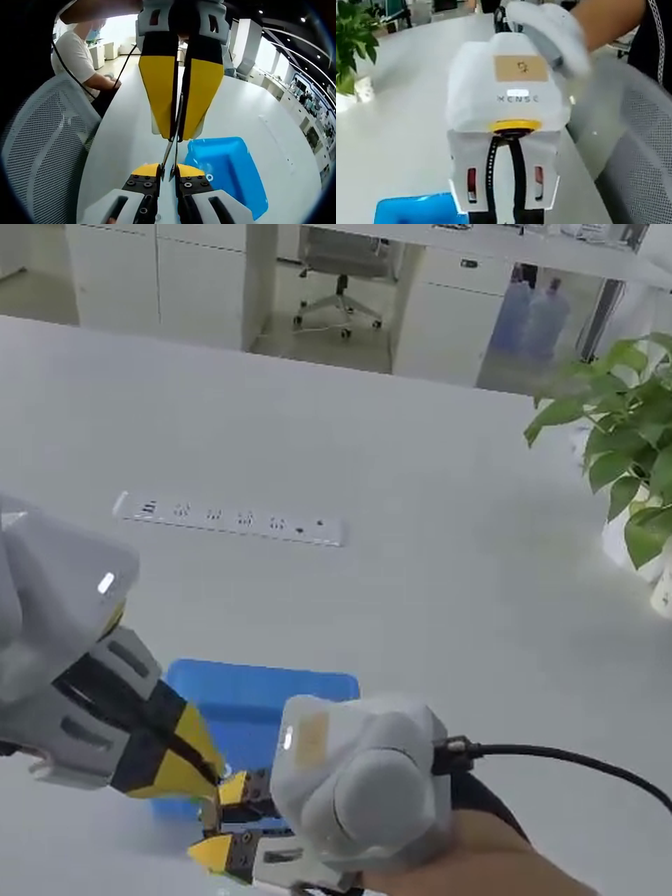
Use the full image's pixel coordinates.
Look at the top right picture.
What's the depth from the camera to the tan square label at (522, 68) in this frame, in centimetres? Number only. 9.7
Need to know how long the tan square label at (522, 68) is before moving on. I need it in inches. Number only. 1.0
